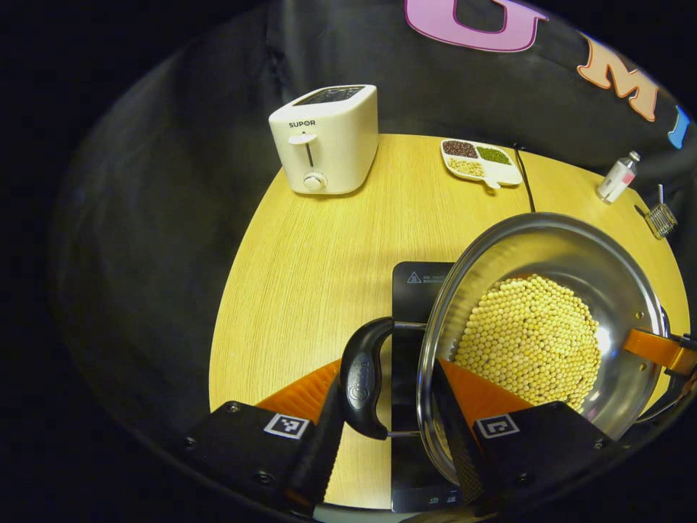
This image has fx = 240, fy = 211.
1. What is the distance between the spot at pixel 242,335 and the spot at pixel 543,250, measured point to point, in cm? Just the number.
33.7
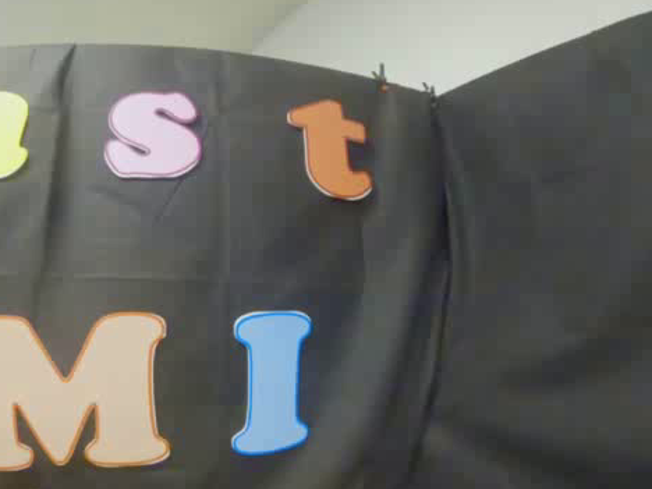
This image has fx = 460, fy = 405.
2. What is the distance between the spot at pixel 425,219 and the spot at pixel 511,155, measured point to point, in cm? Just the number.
29.8
